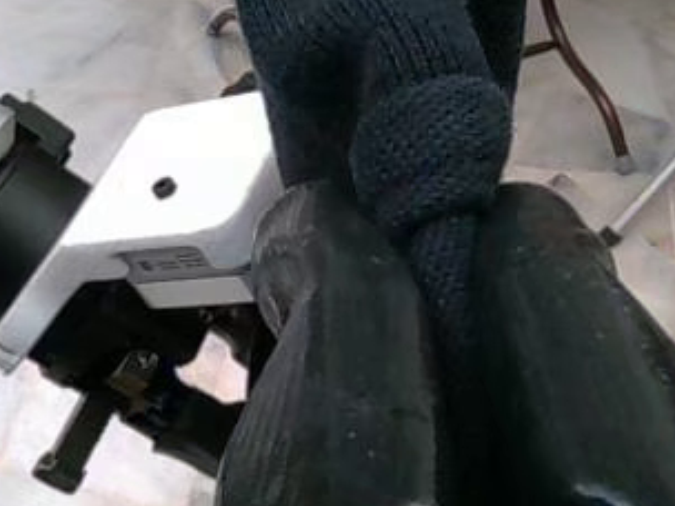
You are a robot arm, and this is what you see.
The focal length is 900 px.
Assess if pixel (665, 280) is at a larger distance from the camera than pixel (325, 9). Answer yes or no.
Yes.

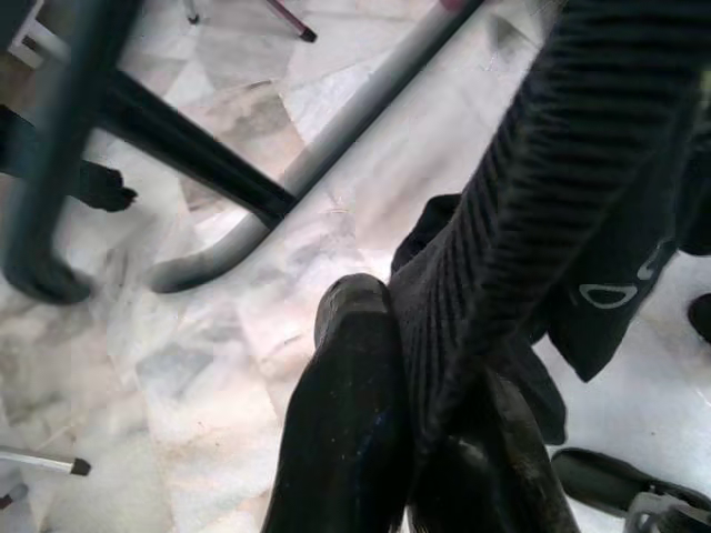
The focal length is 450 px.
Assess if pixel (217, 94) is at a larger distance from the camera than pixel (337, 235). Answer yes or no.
Yes.

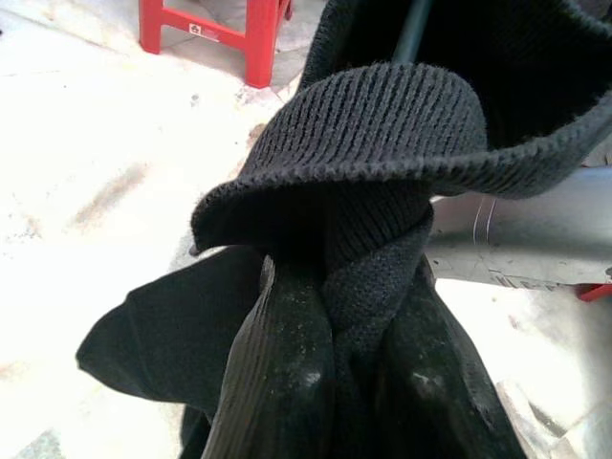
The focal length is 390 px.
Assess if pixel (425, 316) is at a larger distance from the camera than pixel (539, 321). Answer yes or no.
No.

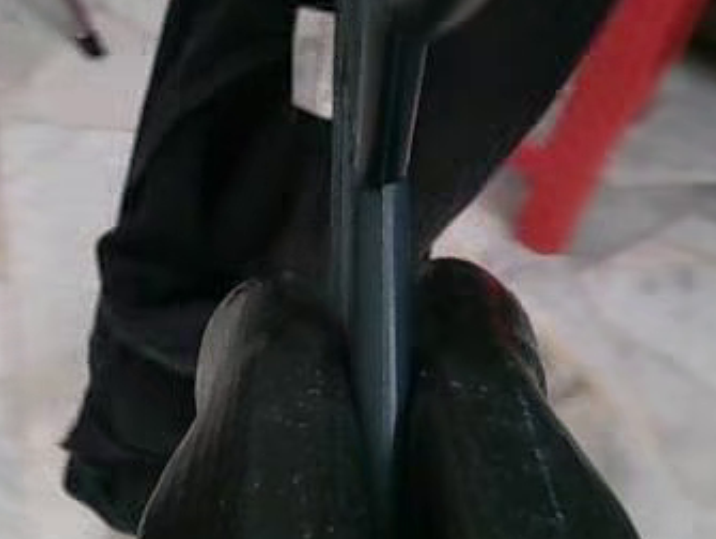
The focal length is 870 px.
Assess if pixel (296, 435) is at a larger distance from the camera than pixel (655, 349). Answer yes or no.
No.

